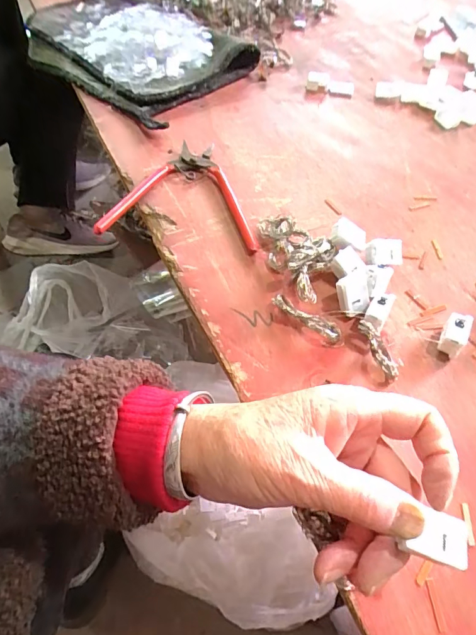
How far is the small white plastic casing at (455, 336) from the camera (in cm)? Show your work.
Edge pixels: (463, 314), (449, 358)
Actual span parallel to the image plane: about 3.2 cm
Span in pixels = sqrt((463 - 449)^2 + (358 - 314)^2) = 46 px
Focal length: about 420 px
Depth = focal length * actual span / span in pixels = 420 * 3.2 / 46 = 29.2 cm
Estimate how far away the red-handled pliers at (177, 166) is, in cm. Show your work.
Edge pixels: (93, 226), (258, 248)
Actual span parallel to the image plane: about 14.9 cm
Span in pixels = sqrt((258 - 93)^2 + (248 - 226)^2) = 166 px
Depth = focal length * actual span / span in pixels = 420 * 14.9 / 166 = 37.7 cm
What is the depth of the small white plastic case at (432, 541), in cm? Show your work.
Edge pixels: (397, 541), (467, 568)
Actual span parallel to the image plane: about 3.2 cm
Span in pixels = sqrt((467 - 397)^2 + (568 - 541)^2) = 75 px
Depth = focal length * actual span / span in pixels = 420 * 3.2 / 75 = 17.9 cm
